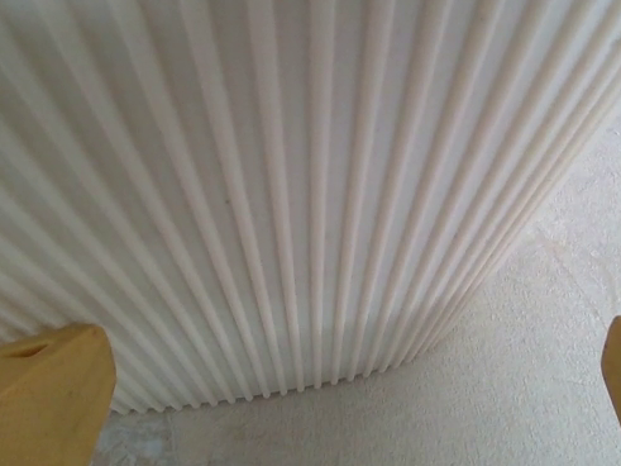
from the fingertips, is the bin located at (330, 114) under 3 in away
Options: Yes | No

Yes

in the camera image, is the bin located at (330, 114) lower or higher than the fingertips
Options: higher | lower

higher

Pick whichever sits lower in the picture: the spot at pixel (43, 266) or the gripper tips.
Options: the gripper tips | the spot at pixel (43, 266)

the gripper tips

